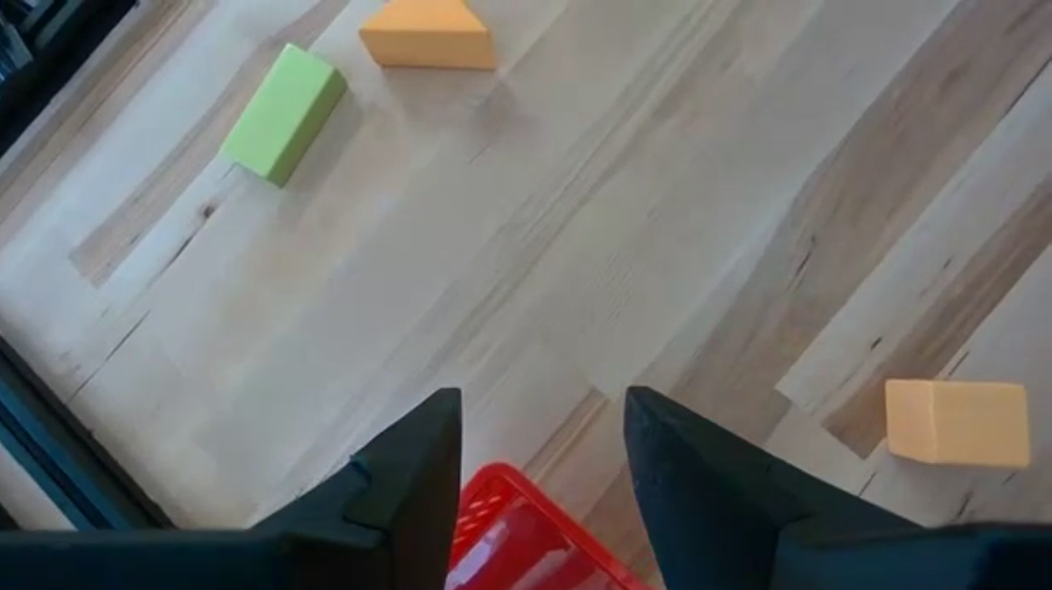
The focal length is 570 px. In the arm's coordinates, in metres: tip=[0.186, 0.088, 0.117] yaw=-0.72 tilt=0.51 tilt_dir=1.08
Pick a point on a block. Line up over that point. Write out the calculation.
Block: at (957, 423)
Where the gripper would land: (564, 410)
Offset right in the picture ≈ 0.138 m
Offset up in the picture ≈ -0.005 m
Picture right, in the arm's axes = (cos(yaw), sin(yaw)) = (cos(-0.72), sin(-0.72)) = (0.752, -0.659)
Picture up, in the arm's axes = (-sin(yaw), cos(yaw)) = (0.659, 0.752)
Move = offset right × picture right + offset up × picture up = 0.138 × (0.752, -0.659) + (-0.005) × (0.659, 0.752) = (0.100, -0.095) m
New position = tip + move = (0.186, 0.088) + (0.100, -0.095) = (0.286, -0.007) m
Distance to move = √(0.100² + (-0.095)²) = 0.138 m
Lined up before moving (within 0.02 m)? 0.138 ≥ 0.02, so no
